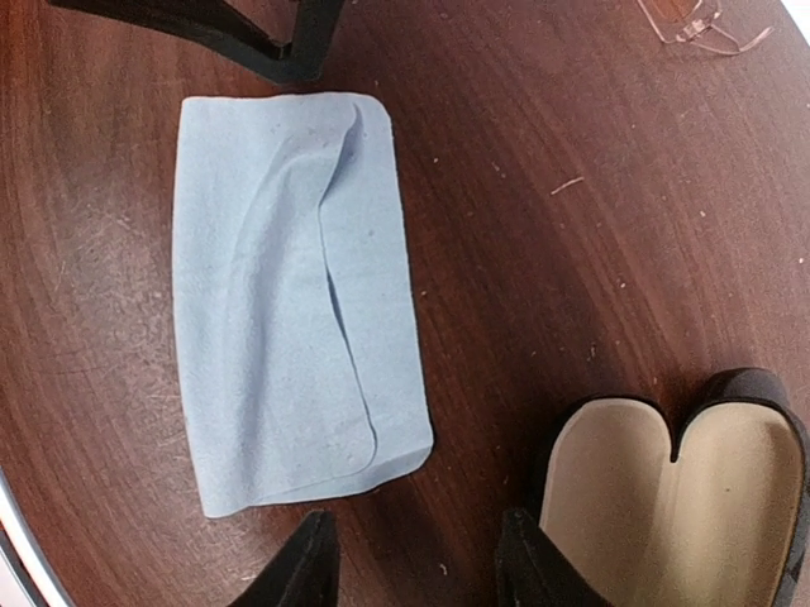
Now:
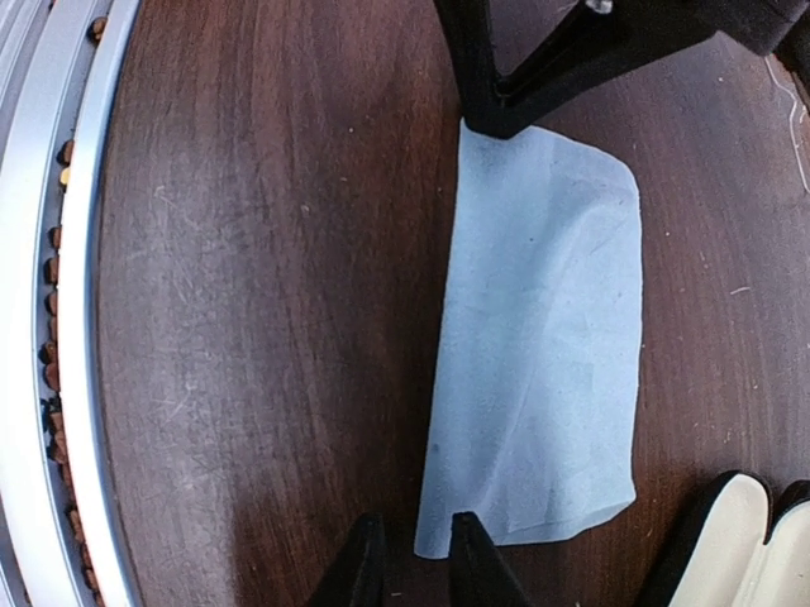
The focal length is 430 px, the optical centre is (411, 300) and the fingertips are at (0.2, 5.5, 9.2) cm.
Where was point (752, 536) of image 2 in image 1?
[653, 456]
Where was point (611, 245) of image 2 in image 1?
[354, 186]
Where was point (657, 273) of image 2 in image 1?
[426, 208]
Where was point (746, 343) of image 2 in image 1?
[591, 241]
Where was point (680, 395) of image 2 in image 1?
[497, 327]
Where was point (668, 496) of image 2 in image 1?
[516, 437]
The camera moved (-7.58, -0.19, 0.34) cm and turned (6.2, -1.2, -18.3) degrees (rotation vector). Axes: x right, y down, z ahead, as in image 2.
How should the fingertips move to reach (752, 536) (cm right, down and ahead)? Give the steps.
In image 1: (653, 456)
Lens distortion: too large to triangulate
Depth by eye ≈ 12.1 cm
Right of the camera ≈ 14.3 cm
Down from the camera ≈ 9.9 cm
Offset = (right, down, depth) − fingertips = (14.3, 9.9, 12.1) − (0.2, 5.5, 9.2) = (14.1, 4.4, 2.9) cm
Between the fingers? no
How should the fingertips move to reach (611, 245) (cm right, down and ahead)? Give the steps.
In image 1: (354, 186)
Lens distortion: too large to triangulate
Depth by eye ≈ 13.7 cm
Right of the camera ≈ 6.9 cm
Down from the camera ≈ -1.9 cm
Offset = (right, down, depth) − fingertips = (6.9, -1.9, 13.7) − (0.2, 5.5, 9.2) = (6.7, -7.4, 4.5) cm
Between the fingers? no
